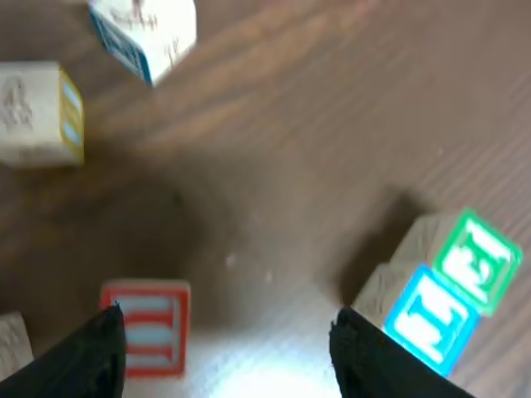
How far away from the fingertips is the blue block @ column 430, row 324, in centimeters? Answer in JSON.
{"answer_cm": 8.3}
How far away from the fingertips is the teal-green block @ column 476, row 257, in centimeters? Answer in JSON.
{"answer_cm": 10.5}
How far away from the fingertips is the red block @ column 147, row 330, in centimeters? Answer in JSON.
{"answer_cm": 3.6}
